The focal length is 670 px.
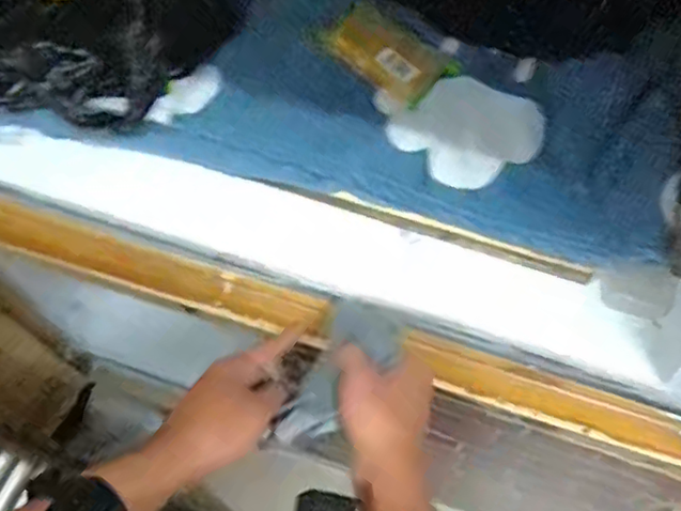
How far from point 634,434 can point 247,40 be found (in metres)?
0.474

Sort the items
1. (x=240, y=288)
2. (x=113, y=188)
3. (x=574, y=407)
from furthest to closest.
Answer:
1. (x=113, y=188)
2. (x=240, y=288)
3. (x=574, y=407)

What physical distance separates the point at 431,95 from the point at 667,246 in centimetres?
22.3

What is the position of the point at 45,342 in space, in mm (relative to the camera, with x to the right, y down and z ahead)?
(-466, 138, 1084)

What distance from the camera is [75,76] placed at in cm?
54.3

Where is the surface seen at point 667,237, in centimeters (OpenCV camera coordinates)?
(24.4, -1.3, 49.4)

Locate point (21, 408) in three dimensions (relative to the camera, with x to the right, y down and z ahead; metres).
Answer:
(-0.502, 0.242, 1.083)

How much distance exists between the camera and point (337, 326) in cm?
52.6

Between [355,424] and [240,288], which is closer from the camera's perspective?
[355,424]

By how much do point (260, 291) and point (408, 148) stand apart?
18.2cm

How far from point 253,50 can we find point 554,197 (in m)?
0.290

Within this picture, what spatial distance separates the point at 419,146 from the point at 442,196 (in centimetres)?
4.4

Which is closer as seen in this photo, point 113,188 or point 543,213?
point 543,213

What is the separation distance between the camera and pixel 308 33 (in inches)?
23.81

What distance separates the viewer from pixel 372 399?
0.457 metres

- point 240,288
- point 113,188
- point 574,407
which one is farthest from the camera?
point 113,188

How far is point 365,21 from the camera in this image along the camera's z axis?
61.1cm

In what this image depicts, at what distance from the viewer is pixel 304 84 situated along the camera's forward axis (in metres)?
0.588

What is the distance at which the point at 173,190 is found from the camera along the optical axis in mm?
1094

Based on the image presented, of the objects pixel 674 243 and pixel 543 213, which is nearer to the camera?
pixel 674 243

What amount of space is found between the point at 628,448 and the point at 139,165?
0.796 meters

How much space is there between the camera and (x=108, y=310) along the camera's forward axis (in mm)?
1251

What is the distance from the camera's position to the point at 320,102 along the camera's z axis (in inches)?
22.75
